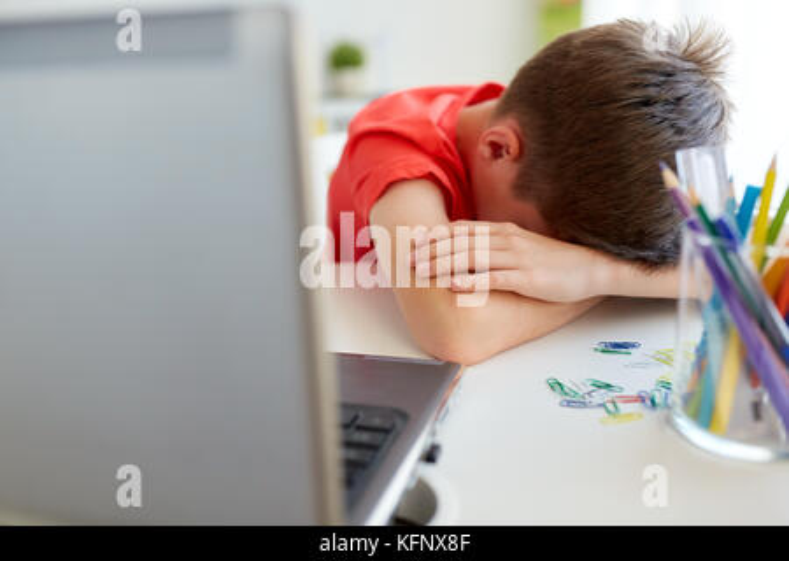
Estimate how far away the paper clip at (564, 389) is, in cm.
49.3
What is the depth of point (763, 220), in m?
0.434
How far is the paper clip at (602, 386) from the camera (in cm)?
49.9
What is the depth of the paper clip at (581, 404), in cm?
47.0
